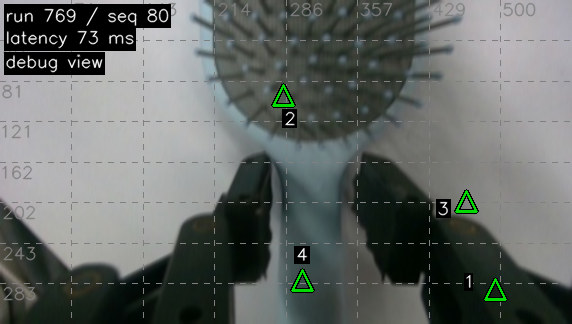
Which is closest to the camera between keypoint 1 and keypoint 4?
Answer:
keypoint 1
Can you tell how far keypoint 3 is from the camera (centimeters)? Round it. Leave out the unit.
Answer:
12
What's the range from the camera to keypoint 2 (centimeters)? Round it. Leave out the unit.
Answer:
9
